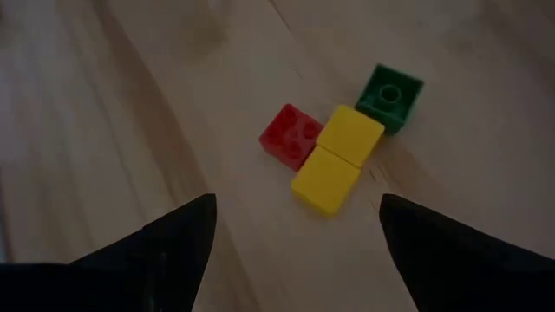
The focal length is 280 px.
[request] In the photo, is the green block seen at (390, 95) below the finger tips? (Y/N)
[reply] N.
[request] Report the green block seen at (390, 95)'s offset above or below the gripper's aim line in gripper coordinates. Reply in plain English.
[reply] The TCP, moving up or down in the gripper's own frame to center on the green block seen at (390, 95), needs to go 3.2 cm up.
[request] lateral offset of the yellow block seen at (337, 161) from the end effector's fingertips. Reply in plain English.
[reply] Seen from the wrist camera, the yellow block seen at (337, 161) is offset from the fingertips by 2.3 cm to the right.
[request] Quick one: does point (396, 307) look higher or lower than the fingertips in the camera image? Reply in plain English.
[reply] Point (396, 307) is lower in the camera image.
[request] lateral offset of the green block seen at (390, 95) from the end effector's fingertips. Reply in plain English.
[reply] Seen from the wrist camera, the green block seen at (390, 95) is offset from the fingertips by 6.2 cm to the right.
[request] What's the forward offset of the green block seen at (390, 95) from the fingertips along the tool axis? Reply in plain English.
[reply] Ignoring sideways offset, the green block seen at (390, 95) is ahead of the fingertips along the tool axis by 8.8 cm.
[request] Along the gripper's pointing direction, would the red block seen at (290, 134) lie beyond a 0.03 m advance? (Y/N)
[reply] Y
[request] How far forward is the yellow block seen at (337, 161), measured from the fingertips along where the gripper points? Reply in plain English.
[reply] In the pointing direction, the distance still to close between the jaws and the yellow block seen at (337, 161) is 5.5 cm.
